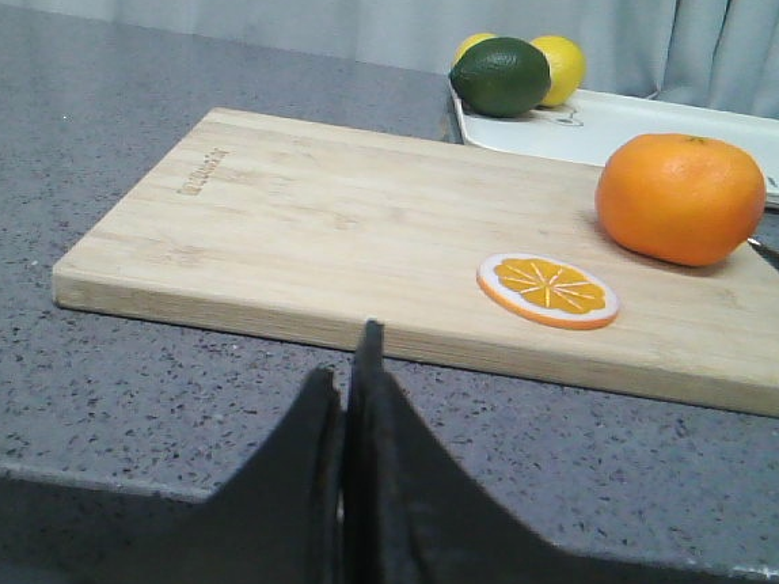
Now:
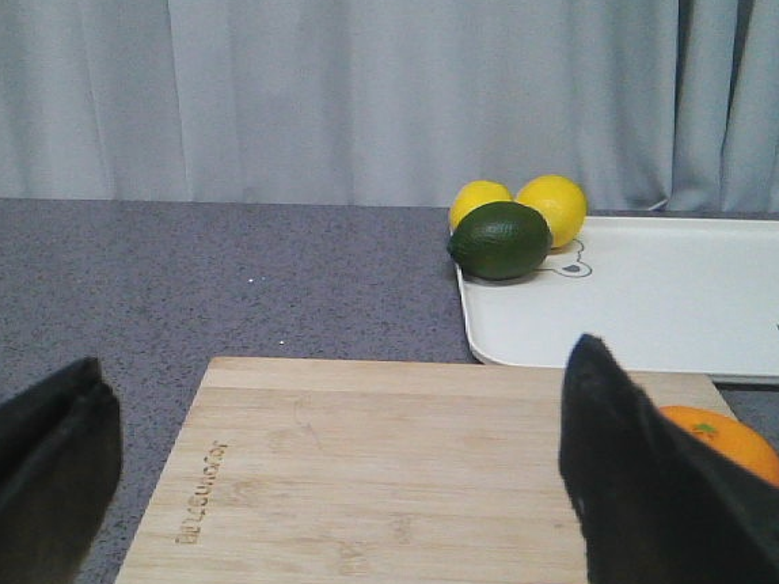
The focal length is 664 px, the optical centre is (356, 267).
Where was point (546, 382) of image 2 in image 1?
[537, 163]
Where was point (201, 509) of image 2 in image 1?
[202, 180]
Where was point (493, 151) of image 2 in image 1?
[498, 19]
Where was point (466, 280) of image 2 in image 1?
[464, 108]
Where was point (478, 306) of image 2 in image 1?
[474, 124]
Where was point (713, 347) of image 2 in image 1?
hidden
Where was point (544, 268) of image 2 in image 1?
[538, 117]
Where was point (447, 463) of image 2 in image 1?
[440, 189]
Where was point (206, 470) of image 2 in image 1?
[208, 161]
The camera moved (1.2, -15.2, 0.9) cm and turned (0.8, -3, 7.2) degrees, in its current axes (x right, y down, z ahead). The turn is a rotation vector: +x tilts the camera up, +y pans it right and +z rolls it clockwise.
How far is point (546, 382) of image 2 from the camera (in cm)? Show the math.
Same point in image 1: (537, 163)
Lens distortion: small
With the camera's turn undone = (537, 163) rotated by (-0.8, 3, -7.2) degrees = (560, 147)
Parallax in y = 147 - 382 = -235 px
Pixels from centre = 147 - 267 = -120 px
Depth = (focal length * move down - pixels from centre * move ahead) / parallax = (664 * (-15.2) - (-120) * 0.9) / (-235) = (-10092.8 - (-108)) / (-235) = -9984.8 / (-235) = 42.5 cm
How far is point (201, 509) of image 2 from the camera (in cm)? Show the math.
Same point in image 1: (202, 180)
Lens distortion: small
With the camera's turn undone = (202, 180) rotated by (-0.8, 3, -7.2) degrees = (229, 208)
Parallax in y = 208 - 509 = -301 px
Pixels from centre = 208 - 267 = -59 px
Depth = (focal length * move down - pixels from centre * move ahead) / parallax = (664 * (-15.2) - (-59) * 0.9) / (-301) = (-10092.8 - (-53.1)) / (-301) = -10039.7 / (-301) = 33.4 cm
